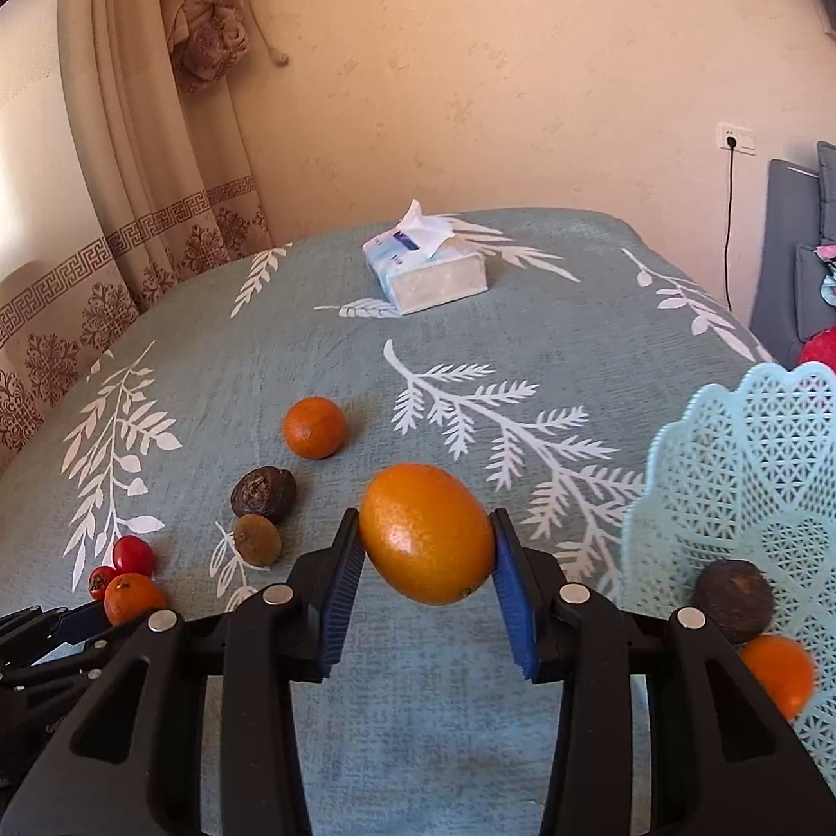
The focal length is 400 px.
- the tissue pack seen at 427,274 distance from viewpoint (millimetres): 339
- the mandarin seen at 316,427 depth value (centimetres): 23
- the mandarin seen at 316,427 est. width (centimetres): 4
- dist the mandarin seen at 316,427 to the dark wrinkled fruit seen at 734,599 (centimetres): 23
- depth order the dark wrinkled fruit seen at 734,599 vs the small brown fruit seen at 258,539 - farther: small brown fruit
